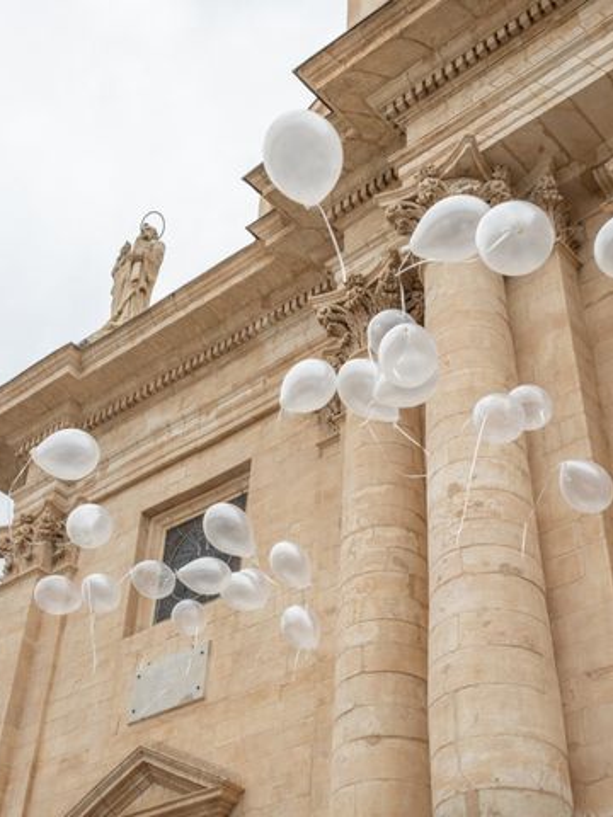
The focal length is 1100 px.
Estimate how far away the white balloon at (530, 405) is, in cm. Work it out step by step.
Opposite edges: (522, 384), (542, 429)
True span ~ 35.3 cm
Apparent span = sqrt((542 - 522)**2 + (429 - 384)**2) = 49 px
Distance = focal length * true span / apparent span = 1100 * 35.3 / 49 = 792.4 cm
